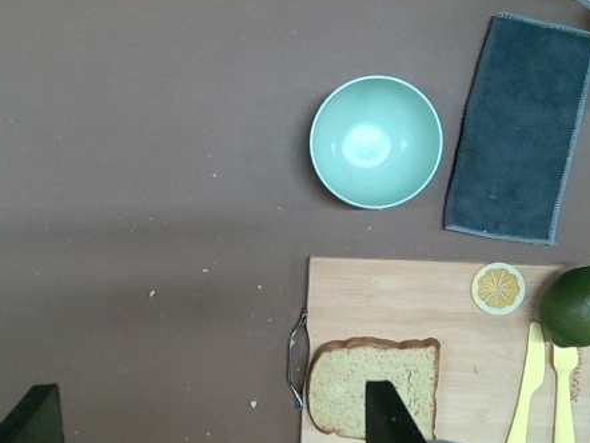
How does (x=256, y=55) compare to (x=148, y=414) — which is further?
(x=148, y=414)

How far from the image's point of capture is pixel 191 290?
0.577 metres

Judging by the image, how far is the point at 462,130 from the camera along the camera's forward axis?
0.572 m

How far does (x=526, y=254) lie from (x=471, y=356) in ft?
0.422

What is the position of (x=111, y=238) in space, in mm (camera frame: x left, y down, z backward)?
(206, 19, -564)

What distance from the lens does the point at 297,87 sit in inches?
21.97

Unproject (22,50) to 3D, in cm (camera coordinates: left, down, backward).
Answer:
(30.0, -18.9, -53.5)

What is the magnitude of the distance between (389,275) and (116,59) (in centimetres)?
38.0

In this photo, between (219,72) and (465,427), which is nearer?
(219,72)

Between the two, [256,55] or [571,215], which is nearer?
[256,55]

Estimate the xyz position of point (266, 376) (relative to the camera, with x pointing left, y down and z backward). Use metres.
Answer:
(0.034, 0.177, -0.594)

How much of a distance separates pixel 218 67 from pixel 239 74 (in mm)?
24

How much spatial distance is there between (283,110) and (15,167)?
1.004 feet

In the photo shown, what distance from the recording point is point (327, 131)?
0.543 m

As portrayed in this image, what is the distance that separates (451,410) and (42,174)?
528 mm

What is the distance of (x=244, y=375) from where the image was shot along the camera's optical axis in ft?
1.943

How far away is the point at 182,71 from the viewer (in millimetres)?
548

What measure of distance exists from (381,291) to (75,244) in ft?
1.129

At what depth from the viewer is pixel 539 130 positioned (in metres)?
0.574

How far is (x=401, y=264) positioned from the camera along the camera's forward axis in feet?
1.896

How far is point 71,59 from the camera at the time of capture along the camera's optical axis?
21.23 inches
